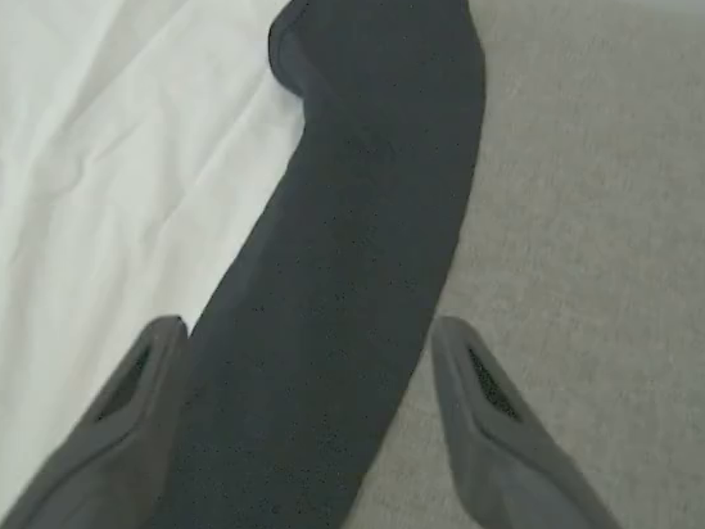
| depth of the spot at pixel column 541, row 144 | 29 cm |
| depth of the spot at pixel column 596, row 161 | 29 cm |
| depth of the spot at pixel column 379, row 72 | 30 cm |
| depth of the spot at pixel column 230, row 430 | 22 cm |
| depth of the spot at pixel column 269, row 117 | 29 cm |
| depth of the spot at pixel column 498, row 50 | 32 cm |
